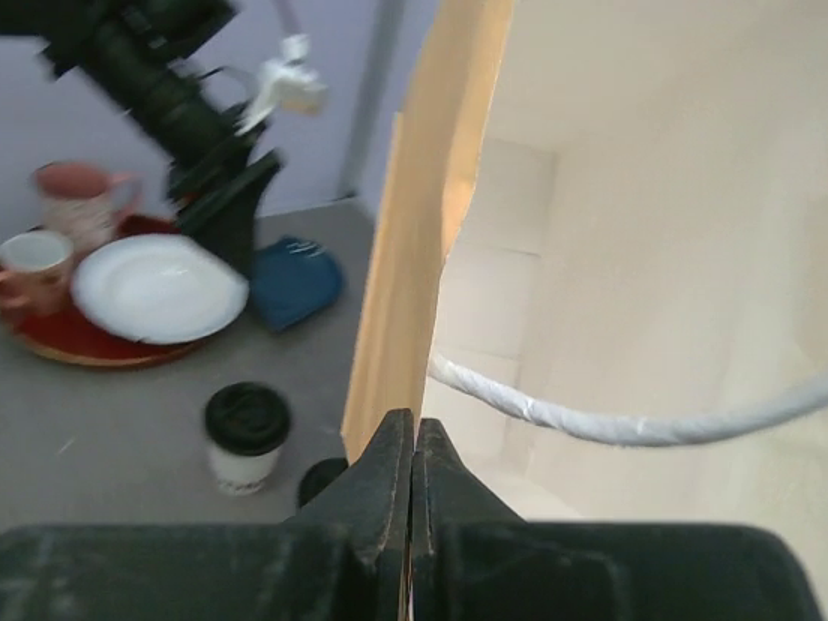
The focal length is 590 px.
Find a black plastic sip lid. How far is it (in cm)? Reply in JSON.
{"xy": [246, 416], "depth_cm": 59.2}
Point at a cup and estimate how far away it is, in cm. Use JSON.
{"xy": [77, 191], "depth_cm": 75.9}
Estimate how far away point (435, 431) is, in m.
0.127
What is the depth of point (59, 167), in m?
0.758
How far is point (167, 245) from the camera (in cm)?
83.6
